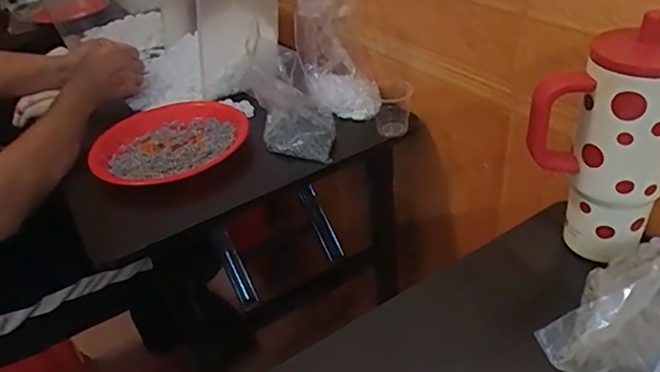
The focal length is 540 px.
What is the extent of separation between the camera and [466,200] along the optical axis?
33.50 inches

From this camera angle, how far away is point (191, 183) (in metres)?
0.781

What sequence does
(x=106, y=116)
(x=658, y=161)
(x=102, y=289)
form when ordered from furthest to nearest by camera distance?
(x=102, y=289)
(x=106, y=116)
(x=658, y=161)

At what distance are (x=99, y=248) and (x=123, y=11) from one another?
3.267 ft

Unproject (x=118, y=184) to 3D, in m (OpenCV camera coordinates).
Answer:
(-0.300, -0.002, 0.764)

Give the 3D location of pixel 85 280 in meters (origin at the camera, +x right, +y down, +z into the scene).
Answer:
(-0.439, 0.169, 0.965)

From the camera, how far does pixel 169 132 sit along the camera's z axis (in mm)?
911

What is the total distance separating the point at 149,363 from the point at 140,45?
0.800m

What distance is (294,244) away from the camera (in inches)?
39.19

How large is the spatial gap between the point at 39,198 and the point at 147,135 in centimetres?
19.4

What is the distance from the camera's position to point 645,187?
48.1 cm

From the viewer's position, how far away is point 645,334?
0.422 m

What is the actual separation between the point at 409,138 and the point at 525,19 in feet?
0.899

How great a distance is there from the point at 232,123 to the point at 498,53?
435 millimetres

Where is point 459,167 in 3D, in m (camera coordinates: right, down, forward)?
(0.202, -0.028, 0.836)

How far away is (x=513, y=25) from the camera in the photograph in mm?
637

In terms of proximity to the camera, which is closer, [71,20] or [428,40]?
[428,40]

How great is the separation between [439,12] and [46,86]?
79.2 cm

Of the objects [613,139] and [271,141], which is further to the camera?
[271,141]

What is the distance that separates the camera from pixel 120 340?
1456mm

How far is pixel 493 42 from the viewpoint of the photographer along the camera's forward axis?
668mm

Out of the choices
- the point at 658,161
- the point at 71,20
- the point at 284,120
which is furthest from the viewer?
the point at 71,20

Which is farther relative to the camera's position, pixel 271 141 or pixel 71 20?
pixel 71 20
